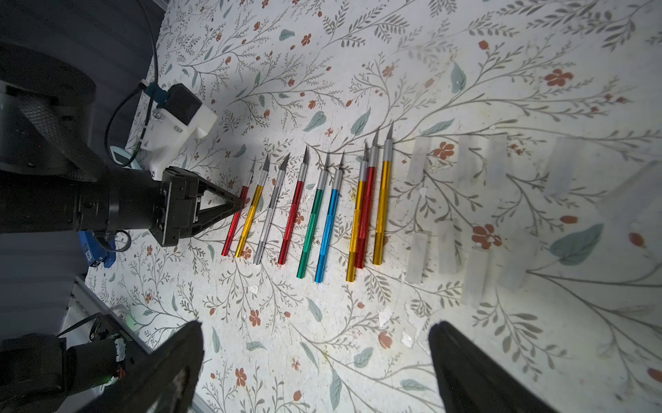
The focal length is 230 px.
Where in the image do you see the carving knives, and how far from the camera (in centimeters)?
[312, 221], 25.5 centimeters

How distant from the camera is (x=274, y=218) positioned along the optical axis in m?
0.29

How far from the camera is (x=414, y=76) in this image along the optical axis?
23.5 cm

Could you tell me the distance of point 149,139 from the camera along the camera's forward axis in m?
0.23

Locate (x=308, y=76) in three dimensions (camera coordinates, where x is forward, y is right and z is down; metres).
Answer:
(0.309, -0.016, -0.157)

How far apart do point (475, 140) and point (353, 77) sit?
148 millimetres

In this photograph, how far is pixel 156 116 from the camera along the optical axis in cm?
22.8

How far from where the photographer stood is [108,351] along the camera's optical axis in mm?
371

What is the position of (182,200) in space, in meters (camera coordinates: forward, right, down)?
(0.223, -0.132, -0.002)

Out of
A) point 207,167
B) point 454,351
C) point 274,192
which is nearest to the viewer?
point 454,351

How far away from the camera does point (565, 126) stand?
6.71 inches

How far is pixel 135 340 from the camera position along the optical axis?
15.22 inches

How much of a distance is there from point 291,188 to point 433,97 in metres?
0.18

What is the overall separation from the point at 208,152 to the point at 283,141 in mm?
159

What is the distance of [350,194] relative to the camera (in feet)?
0.80

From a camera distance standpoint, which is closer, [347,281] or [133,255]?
[347,281]

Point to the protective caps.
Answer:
[418,257]

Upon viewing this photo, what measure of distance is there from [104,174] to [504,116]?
340mm

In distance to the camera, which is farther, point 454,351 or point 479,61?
point 479,61
